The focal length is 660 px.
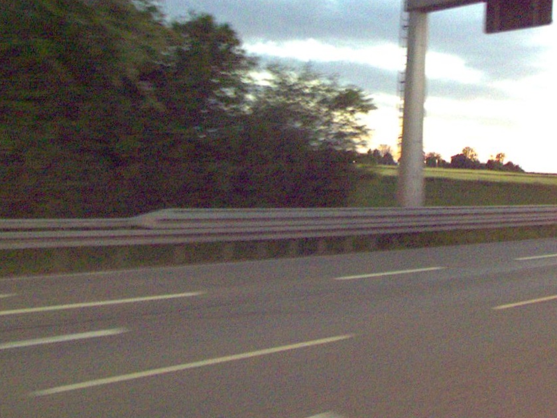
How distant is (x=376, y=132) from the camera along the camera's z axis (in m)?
22.8

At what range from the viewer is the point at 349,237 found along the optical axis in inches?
718

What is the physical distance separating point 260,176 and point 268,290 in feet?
33.7

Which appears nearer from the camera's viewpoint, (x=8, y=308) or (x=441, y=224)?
(x=8, y=308)

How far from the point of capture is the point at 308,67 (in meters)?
20.8

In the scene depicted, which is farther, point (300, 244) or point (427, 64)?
point (427, 64)

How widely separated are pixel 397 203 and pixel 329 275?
31.1ft

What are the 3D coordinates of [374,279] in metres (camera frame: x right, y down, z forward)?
(1.69, 1.19, 11.53)

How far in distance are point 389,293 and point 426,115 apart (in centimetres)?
1235

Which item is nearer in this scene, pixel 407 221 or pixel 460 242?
pixel 407 221

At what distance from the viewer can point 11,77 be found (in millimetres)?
16509

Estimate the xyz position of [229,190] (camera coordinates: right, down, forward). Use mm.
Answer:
(-1452, -537, 19813)

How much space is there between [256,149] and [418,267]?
332 inches

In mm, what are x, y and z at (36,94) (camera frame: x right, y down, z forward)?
(-5772, -2655, 16079)

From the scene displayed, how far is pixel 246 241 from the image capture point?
18848 mm

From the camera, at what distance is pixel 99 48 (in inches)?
620

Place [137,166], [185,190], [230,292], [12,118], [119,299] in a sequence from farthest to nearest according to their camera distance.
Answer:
[185,190], [137,166], [12,118], [230,292], [119,299]

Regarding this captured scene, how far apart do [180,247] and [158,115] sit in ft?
12.0

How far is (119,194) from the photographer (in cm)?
1766

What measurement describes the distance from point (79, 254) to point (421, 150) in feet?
36.3

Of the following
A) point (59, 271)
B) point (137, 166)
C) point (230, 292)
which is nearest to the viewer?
point (230, 292)

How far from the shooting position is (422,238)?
20433mm

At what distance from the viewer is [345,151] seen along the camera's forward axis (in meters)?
21.5
